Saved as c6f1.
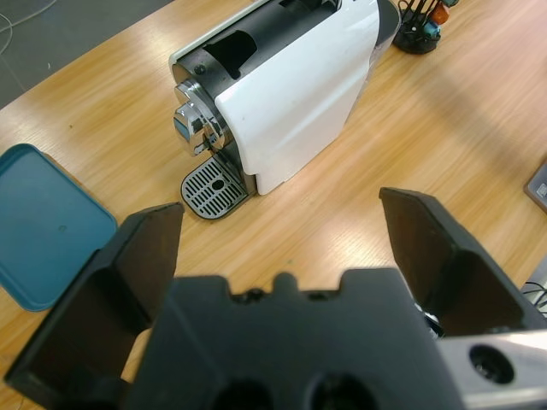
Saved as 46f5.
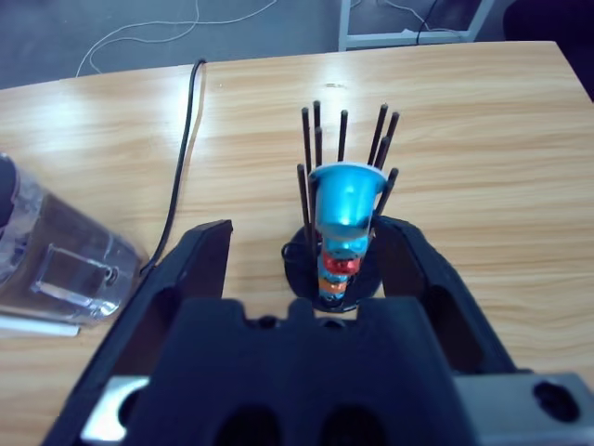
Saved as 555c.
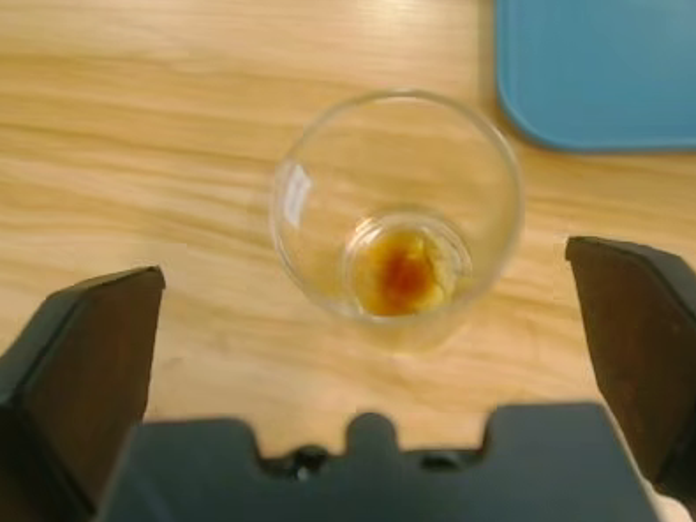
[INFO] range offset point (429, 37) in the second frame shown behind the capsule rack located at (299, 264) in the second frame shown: 122.1 cm
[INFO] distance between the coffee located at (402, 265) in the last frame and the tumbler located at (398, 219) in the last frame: 2.2 cm
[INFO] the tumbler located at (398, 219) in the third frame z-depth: 23.9 cm
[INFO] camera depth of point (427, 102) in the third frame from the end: 46.3 cm
